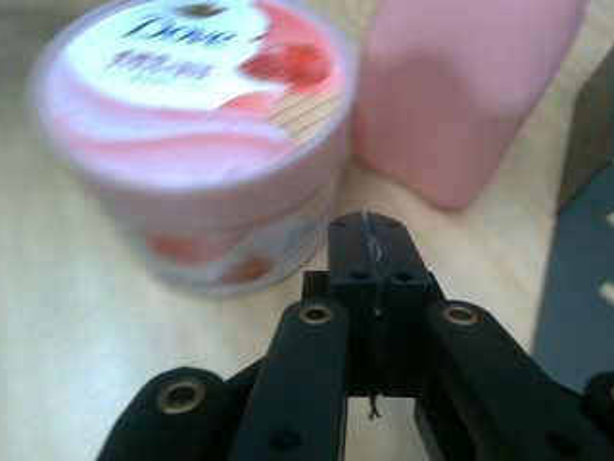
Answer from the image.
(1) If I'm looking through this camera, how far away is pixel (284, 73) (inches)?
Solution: 5.0 inches
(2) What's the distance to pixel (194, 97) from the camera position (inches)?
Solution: 4.8 inches
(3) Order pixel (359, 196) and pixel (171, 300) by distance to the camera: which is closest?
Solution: Pixel (171, 300)
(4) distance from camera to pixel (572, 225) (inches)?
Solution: 7.3 inches
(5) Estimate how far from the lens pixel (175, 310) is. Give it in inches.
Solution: 6.3 inches
